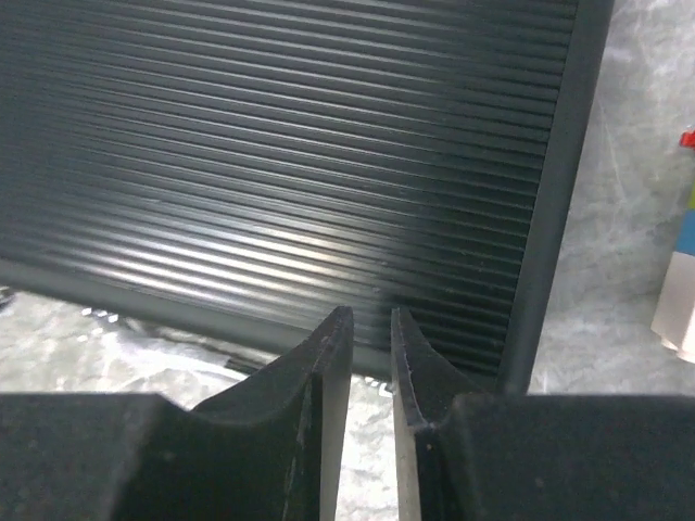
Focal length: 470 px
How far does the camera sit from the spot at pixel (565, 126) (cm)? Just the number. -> 16.5
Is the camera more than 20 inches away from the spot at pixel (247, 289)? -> Nope
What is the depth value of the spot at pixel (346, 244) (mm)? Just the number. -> 181
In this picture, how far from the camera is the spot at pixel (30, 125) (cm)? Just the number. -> 21.0
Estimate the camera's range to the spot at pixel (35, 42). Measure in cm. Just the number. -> 20.9
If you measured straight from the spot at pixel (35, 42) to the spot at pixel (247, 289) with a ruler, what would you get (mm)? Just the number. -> 140
